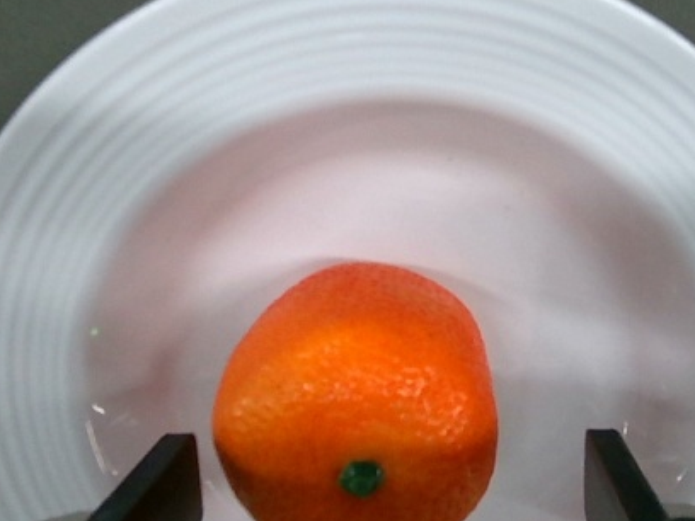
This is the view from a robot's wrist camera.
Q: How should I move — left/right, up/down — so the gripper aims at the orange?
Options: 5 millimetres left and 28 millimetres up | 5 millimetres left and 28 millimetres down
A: 5 millimetres left and 28 millimetres up
